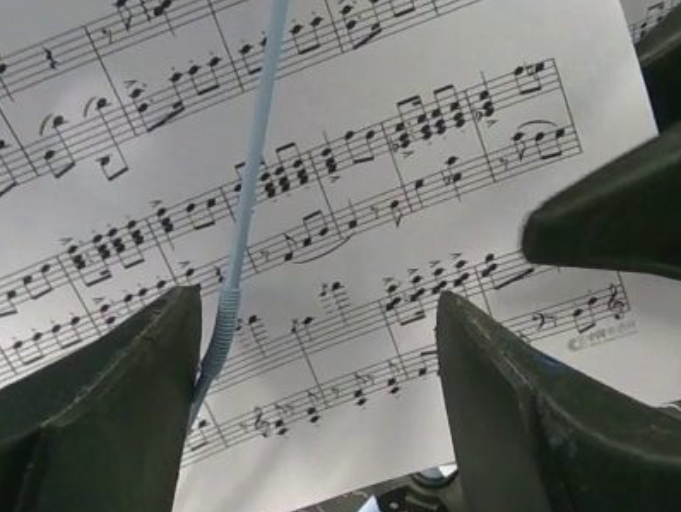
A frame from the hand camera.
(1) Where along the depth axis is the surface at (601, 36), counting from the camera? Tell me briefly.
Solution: 15.4 centimeters.
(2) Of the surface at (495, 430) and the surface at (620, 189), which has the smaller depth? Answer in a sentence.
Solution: It's the surface at (495, 430).
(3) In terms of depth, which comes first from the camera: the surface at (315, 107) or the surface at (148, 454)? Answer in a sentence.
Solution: That's the surface at (148, 454).
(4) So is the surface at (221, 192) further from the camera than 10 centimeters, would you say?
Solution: Yes.
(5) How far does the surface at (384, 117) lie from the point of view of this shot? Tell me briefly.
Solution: 15.2 centimeters or so.
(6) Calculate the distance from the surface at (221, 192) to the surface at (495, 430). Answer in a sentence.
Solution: That's roughly 8.1 centimeters.
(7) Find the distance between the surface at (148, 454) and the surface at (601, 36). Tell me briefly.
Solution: Best guess: 13.2 centimeters.
